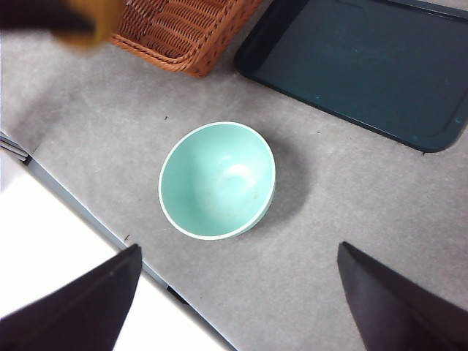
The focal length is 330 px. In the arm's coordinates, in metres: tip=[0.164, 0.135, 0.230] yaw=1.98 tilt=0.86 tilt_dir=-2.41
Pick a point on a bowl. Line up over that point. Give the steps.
Bowl: pixel (218, 175)
Spot straight below the gripper: (316, 298)
Gap right in the image: about -0.098 m
Gap up in the image: about 0.132 m
Image right, in the arm's axes = (cos(yaw), sin(yaw)) = (cos(1.98), sin(1.98)) = (-0.398, 0.917)
Image up, in the arm's axes = (-sin(yaw), cos(yaw)) = (-0.917, -0.398)
Move = gap right * image right + gap up * image up = -0.098 * (-0.398, 0.917) + 0.132 * (-0.917, -0.398) = (-0.082, -0.142) m
Target = tip + move = (0.164, 0.135) + (-0.082, -0.142) = (0.082, -0.007) m
Distance to move = sqrt((-0.082)^2 + (-0.142)^2) = 0.164 m
Lined up before moving (within 0.02 m)? 0.164 >= 0.02, so no
